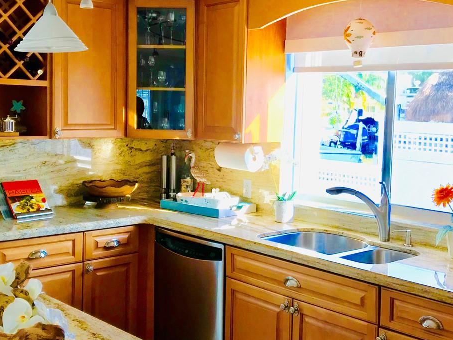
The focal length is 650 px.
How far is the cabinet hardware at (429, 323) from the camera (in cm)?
239.5
